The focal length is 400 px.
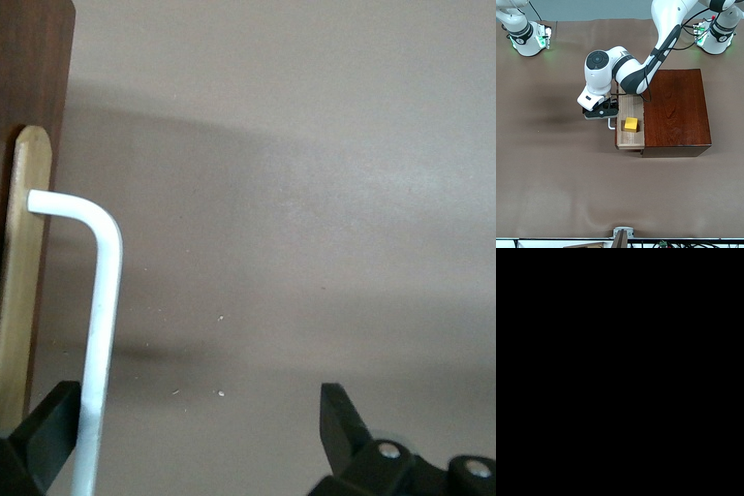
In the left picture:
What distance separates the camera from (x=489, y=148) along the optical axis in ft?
1.001

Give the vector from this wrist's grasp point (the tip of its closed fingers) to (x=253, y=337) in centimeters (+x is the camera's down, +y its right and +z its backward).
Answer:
(0.0, 2.3, -12.4)

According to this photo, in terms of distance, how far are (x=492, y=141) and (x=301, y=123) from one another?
0.474 feet

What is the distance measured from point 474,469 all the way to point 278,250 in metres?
0.199

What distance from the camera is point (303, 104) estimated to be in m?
0.286

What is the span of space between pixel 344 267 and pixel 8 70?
0.779ft

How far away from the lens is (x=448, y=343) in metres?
0.306

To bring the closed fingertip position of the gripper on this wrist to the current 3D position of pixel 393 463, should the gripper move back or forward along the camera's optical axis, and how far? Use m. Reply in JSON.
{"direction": "back", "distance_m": 0.062}

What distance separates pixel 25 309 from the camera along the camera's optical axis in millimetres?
130

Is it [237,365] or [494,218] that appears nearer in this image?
[237,365]

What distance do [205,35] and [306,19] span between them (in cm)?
7.3

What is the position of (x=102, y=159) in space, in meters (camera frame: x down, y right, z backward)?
(-0.060, -0.100, -0.269)

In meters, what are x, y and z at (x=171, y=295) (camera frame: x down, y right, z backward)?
(0.033, -0.054, -0.278)

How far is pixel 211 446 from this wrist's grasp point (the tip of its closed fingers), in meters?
0.146

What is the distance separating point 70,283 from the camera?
269 mm

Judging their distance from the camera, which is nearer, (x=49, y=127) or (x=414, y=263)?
(x=49, y=127)

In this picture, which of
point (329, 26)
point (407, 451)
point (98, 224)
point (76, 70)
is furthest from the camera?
point (329, 26)

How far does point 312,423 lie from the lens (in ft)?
0.967

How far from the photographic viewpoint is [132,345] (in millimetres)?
276

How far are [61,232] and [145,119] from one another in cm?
9.6

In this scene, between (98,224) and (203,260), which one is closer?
(98,224)

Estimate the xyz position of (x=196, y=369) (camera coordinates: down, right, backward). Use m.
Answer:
(0.086, -0.037, -0.282)

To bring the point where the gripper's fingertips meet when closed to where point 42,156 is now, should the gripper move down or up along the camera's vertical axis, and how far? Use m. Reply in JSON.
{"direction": "up", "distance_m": 0.095}

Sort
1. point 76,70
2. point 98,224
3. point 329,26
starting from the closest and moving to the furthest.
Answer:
1. point 98,224
2. point 76,70
3. point 329,26

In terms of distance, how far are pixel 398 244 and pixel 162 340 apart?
0.603 feet

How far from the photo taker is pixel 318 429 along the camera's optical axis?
0.295 m

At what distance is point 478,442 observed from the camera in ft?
1.023
